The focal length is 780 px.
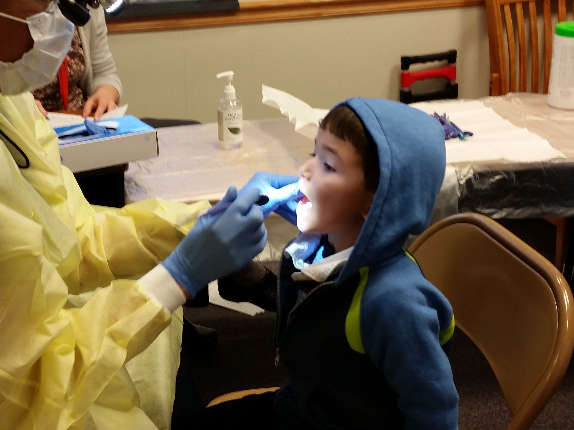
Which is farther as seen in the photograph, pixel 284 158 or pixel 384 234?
pixel 284 158

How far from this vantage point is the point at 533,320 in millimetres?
1157

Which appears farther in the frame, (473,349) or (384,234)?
(473,349)

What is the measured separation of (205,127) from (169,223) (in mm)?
711

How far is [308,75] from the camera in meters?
3.08

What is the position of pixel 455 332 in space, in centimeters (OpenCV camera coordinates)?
(52, 36, 248)

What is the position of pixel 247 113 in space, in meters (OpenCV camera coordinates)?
(-0.16, -0.40, 3.08)

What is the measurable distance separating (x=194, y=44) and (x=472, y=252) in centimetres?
185

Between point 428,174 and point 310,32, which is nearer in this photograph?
point 428,174

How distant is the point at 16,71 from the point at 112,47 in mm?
1815

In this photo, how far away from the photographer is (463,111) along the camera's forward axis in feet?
6.94

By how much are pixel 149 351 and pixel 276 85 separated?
6.15 feet

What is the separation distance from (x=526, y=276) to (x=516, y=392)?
0.55 feet

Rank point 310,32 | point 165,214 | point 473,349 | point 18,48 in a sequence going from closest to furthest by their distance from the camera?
1. point 18,48
2. point 165,214
3. point 473,349
4. point 310,32

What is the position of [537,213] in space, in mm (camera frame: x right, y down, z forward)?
(565, -4, 1821)

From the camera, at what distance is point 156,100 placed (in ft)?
9.62

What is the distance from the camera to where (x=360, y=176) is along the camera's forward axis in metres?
1.17

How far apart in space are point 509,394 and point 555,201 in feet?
2.56

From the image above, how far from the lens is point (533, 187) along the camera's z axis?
180 cm

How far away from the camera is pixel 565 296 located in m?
1.10

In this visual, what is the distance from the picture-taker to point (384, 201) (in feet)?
3.63

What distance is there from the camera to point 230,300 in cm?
179

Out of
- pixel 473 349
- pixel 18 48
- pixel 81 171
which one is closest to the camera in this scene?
pixel 18 48
